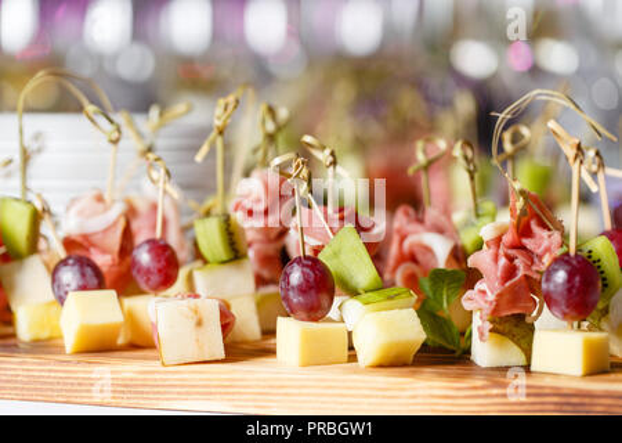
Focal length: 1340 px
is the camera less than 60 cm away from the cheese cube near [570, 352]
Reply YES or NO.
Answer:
YES
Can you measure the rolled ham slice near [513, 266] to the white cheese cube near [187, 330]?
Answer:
104 mm
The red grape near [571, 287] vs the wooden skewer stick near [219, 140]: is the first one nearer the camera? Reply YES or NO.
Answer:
YES
